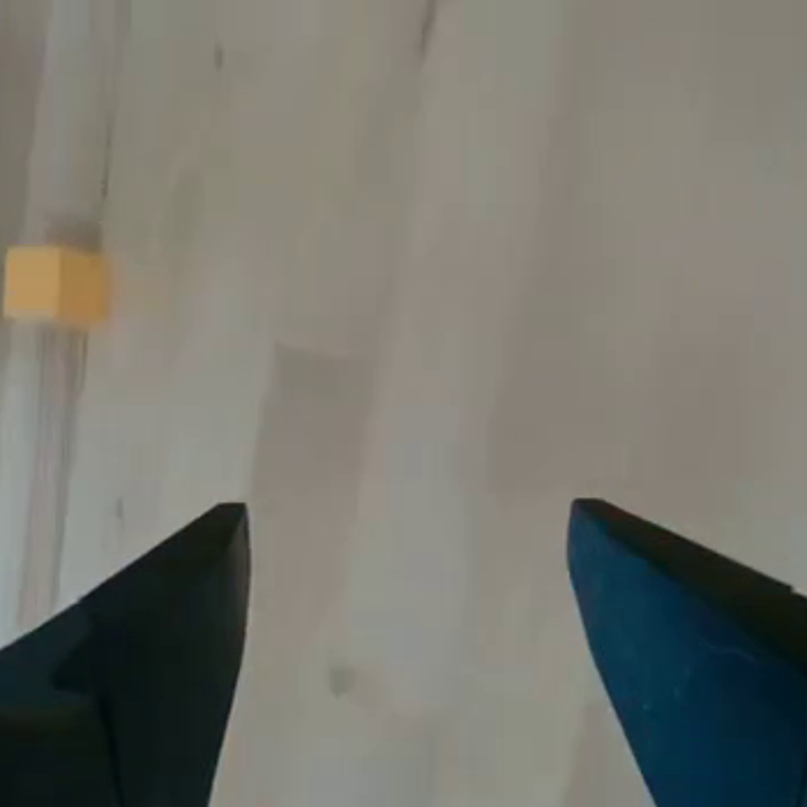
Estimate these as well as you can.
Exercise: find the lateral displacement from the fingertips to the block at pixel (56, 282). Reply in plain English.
Centering the tool tip on the block at pixel (56, 282) calls for a sideways translation of 134 millimeters to the left.
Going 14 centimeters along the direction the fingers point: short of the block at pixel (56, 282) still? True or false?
True
